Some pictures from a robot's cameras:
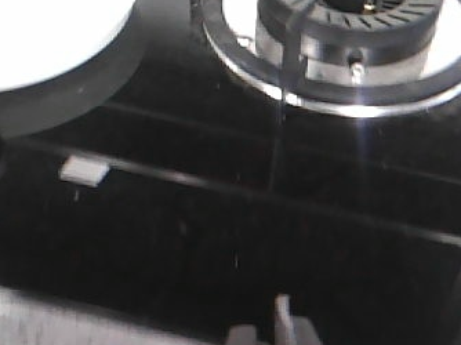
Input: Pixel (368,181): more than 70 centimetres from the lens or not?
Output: no
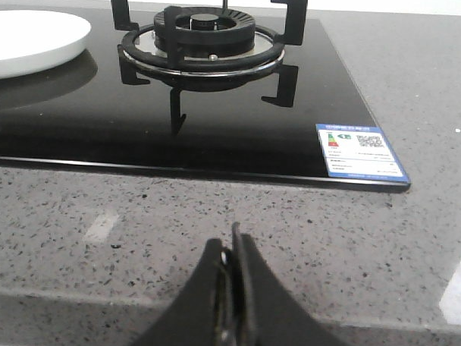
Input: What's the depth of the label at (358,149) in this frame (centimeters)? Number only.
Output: 24.8
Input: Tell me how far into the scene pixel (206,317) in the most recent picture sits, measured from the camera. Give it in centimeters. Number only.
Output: 7.2
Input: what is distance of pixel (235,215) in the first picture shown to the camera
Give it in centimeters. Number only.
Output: 31.6
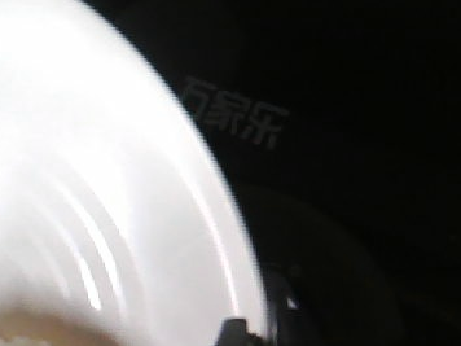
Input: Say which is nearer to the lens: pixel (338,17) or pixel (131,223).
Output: pixel (131,223)
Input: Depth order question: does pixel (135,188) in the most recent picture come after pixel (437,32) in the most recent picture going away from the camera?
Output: no
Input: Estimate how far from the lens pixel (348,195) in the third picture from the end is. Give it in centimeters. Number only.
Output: 32.7
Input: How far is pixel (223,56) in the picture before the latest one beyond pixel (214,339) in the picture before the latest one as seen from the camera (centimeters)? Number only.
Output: 30.4
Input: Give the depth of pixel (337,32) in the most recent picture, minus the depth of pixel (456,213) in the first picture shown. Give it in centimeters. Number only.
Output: -10.4
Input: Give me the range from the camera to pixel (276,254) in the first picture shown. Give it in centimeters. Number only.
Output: 30.1
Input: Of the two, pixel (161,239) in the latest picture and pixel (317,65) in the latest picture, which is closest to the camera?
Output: pixel (161,239) in the latest picture
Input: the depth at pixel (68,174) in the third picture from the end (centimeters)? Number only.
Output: 32.9
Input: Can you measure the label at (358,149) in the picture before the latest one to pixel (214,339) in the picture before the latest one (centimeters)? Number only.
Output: 20.7
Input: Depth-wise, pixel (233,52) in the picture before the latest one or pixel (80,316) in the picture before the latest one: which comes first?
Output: pixel (80,316) in the picture before the latest one
